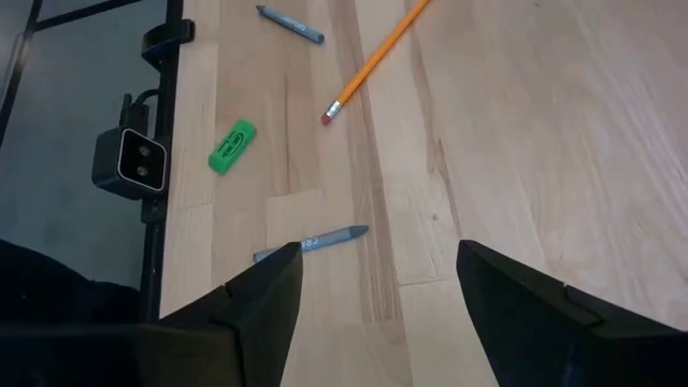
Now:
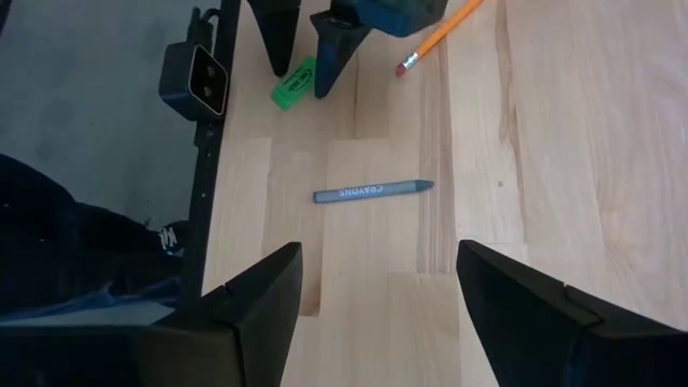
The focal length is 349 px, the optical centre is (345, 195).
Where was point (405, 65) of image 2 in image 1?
[328, 113]
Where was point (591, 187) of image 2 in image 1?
[526, 207]
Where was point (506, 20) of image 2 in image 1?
[421, 56]
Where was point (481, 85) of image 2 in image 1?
[404, 121]
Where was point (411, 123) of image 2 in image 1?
[341, 169]
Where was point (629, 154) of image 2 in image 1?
[558, 167]
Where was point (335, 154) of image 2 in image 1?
[273, 211]
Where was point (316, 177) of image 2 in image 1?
[256, 238]
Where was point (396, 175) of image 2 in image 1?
[332, 224]
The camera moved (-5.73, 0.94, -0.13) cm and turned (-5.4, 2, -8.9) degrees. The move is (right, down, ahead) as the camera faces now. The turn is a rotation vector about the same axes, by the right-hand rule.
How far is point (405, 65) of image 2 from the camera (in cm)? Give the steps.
In image 1: (328, 113)
Lens distortion: small
Corrected for the turn = (328, 113) rotated by (5.4, -2, 8.9) degrees = (331, 75)
Disparity in x = 331 - 405 = -74 px
Pixels from centre = 331 - 345 = -14 px
Depth = (focal length * move right - pixels from centre * move ahead) / disparity = (349 * (-5.73) - (-14) * (-0.13)) / (-74) = (-1999.77 - 1.82) / (-74) = -2001.59 / (-74) = 27.0 cm
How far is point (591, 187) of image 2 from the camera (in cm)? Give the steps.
In image 1: (526, 207)
Lens distortion: small
Corrected for the turn = (526, 207) rotated by (5.4, -2, 8.9) degrees = (509, 201)
Disparity in x = 509 - 591 = -82 px
Pixels from centre = 509 - 345 = 164 px
Depth = (focal length * move right - pixels from centre * move ahead) / disparity = (349 * (-5.73) - 164 * (-0.13)) / (-82) = (-1999.77 - (-21.32)) / (-82) = -1978.45 / (-82) = 24.1 cm
